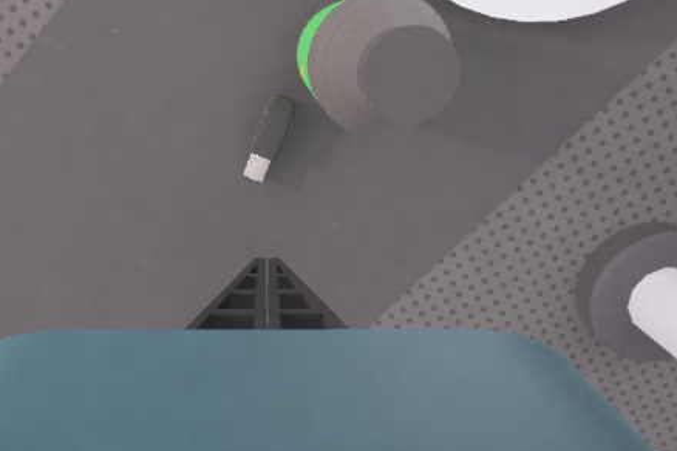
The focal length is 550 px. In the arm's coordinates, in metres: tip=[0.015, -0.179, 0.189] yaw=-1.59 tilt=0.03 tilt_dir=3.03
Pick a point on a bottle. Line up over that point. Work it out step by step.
Bottle: at (388, 65)
Spot straight below the gripper: (267, 139)
Error right in the picture: about 0.038 m
Error up in the picture: about 0.051 m
Picture right, in the arm's axes = (cos(yaw), sin(yaw)) = (cos(-1.59), sin(-1.59)) = (-0.019, -1.000)
Picture up, in the arm's axes = (-sin(yaw), cos(yaw)) = (1.000, -0.019)
Move = error right * picture right + error up * picture up = 0.038 * (-0.019, -1.000) + 0.051 * (1.000, -0.019) = (0.050, -0.039) m
New position = tip + move = (0.015, -0.179) + (0.050, -0.039) = (0.065, -0.218) m
Distance to move = sqrt(0.050^2 + (-0.039)^2) = 0.063 m
Already lined up (within 0.02 m)? 0.063 >= 0.02, so no
